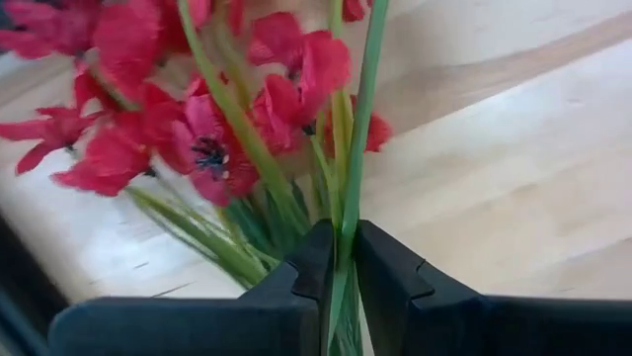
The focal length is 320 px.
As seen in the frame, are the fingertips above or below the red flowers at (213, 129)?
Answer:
below
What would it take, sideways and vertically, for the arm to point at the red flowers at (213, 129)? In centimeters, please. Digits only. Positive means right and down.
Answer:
[-4.7, -3.4]
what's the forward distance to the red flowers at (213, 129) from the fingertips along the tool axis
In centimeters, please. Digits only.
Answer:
1.5
